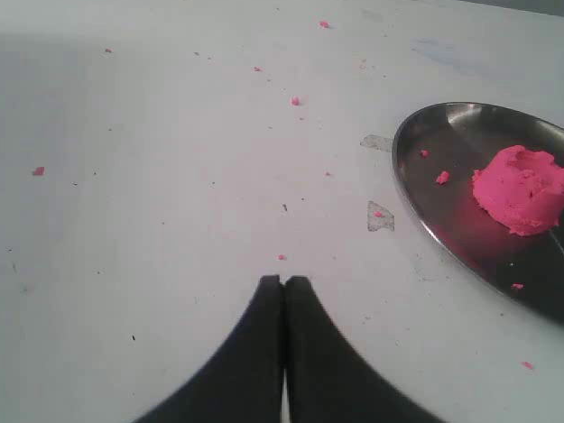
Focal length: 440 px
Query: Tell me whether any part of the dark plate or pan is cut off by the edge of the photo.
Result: Yes, on the right side.
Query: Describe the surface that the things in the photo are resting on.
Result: They are on a pale, flat surface with small marks and specks on it.
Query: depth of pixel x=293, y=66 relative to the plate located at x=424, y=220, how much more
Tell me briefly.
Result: 138 mm more distance.
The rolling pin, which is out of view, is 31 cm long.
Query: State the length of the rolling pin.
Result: 31 cm
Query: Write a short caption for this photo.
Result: A bright pink lump sits on a dark, round dish with small pink crumbs scattered around.
